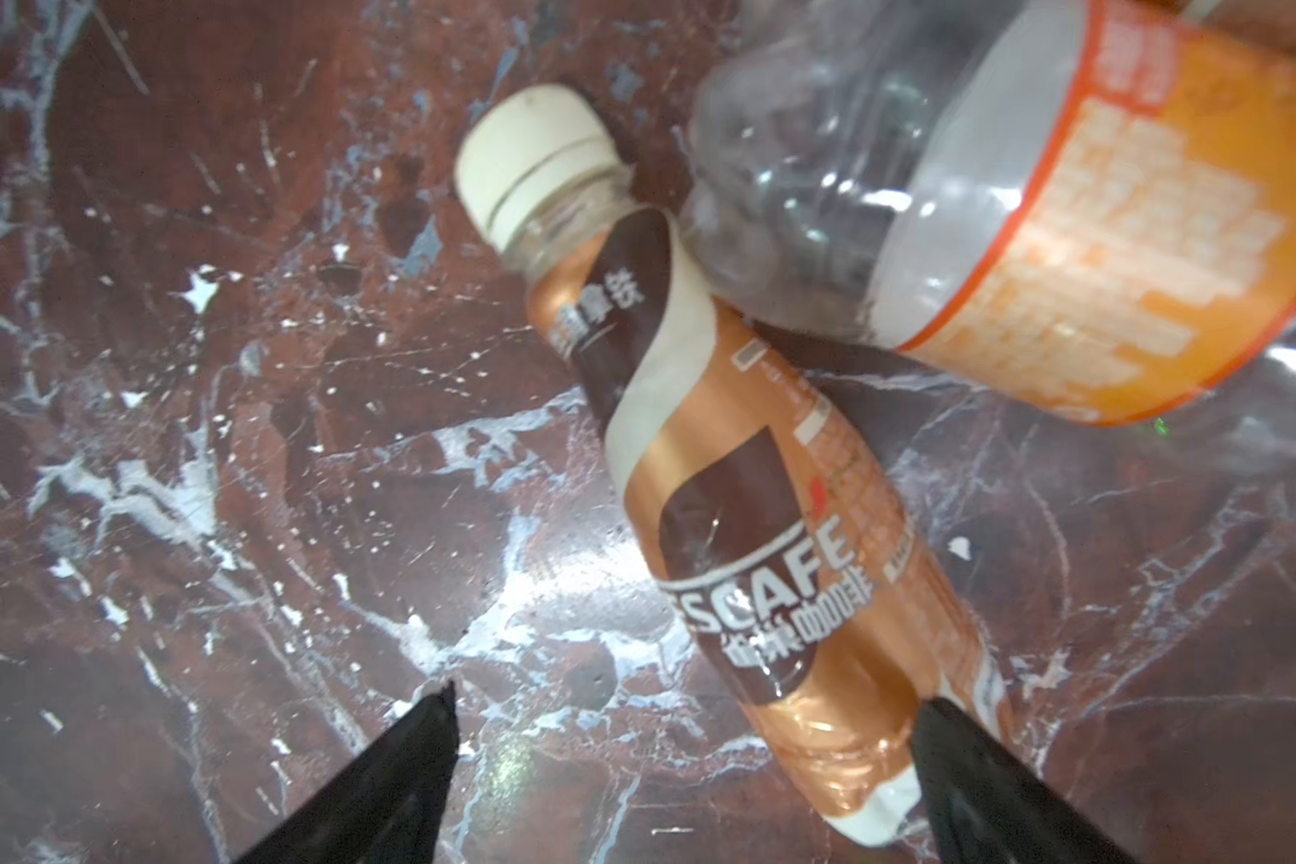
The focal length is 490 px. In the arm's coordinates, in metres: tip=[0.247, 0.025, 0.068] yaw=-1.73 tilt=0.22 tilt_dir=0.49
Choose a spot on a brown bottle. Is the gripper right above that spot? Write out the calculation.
Brown bottle: at (769, 543)
Where the gripper would land: (710, 549)
Offset right in the image ≈ 0.015 m
Offset up in the image ≈ 0.030 m
Image right, in the arm's axes = (cos(yaw), sin(yaw)) = (cos(-1.73), sin(-1.73)) = (-0.159, -0.987)
Image up, in the arm's axes = (-sin(yaw), cos(yaw)) = (0.987, -0.159)
Move = offset right × image right + offset up × image up = 0.015 × (-0.159, -0.987) + 0.030 × (0.987, -0.159) = (0.027, -0.020) m
Goal = tip + move = (0.247, 0.025) + (0.027, -0.020) = (0.274, 0.005) m
Distance to move = √(0.027² + (-0.020)²) = 0.034 m
Lined up (within 0.02 m)? 0.034 ≥ 0.02, so no
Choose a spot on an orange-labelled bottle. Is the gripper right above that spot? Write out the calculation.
Orange-labelled bottle: at (1054, 225)
Where the gripper would land: (710, 549)
Offset right in the image ≈ 0.050 m
Offset up in the image ≈ 0.083 m
Image right, in the arm's axes = (cos(yaw), sin(yaw)) = (cos(-1.73), sin(-1.73)) = (-0.159, -0.987)
Image up, in the arm's axes = (-sin(yaw), cos(yaw)) = (0.987, -0.159)
Move = offset right × image right + offset up × image up = 0.050 × (-0.159, -0.987) + 0.083 × (0.987, -0.159) = (0.074, -0.063) m
Goal = tip + move = (0.247, 0.025) + (0.074, -0.063) = (0.321, -0.038) m
Distance to move = √(0.074² + (-0.063)²) = 0.097 m
Lined up (within 0.02 m)? 0.097 ≥ 0.02, so no
